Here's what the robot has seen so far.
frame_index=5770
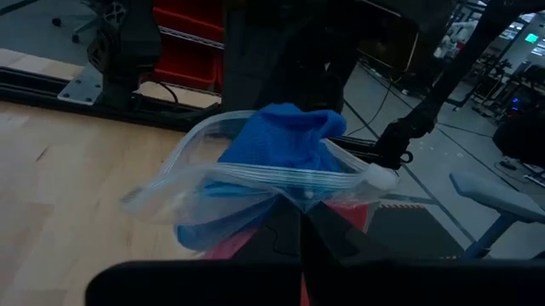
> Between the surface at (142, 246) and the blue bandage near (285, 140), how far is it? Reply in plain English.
The blue bandage near (285, 140) and the surface at (142, 246) are 10.6 inches apart.
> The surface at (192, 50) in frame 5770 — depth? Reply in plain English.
The range from the camera to the surface at (192, 50) in frame 5770 is 74.8 inches.
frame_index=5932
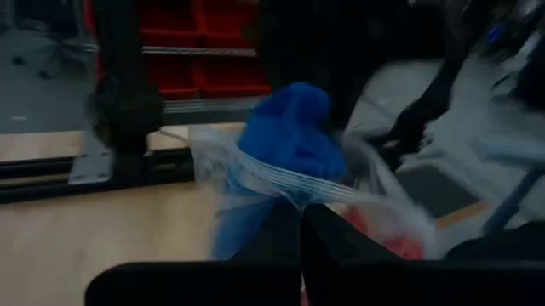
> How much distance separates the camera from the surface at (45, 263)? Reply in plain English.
The depth of the surface at (45, 263) is 12.7 inches.
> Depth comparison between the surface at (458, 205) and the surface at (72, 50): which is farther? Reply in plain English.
Comparing the surface at (458, 205) with the surface at (72, 50), the object at greater depth is the surface at (72, 50).
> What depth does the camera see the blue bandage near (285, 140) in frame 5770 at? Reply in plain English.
From the lens, the blue bandage near (285, 140) in frame 5770 is about 4.5 inches away.
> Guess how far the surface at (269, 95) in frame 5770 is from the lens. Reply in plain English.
The surface at (269, 95) in frame 5770 is at a depth of 6.4 inches.
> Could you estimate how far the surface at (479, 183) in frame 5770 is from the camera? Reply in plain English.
Along the camera's viewing axis, the surface at (479, 183) in frame 5770 is 29.3 inches out.
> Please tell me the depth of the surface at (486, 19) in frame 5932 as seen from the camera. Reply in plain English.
Measured from the camera, the surface at (486, 19) in frame 5932 is 20.1 inches away.
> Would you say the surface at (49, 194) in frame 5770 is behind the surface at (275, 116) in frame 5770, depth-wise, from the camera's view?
yes
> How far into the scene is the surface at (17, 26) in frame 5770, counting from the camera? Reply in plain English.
The distance between the lens and the surface at (17, 26) in frame 5770 is 90.0 inches.
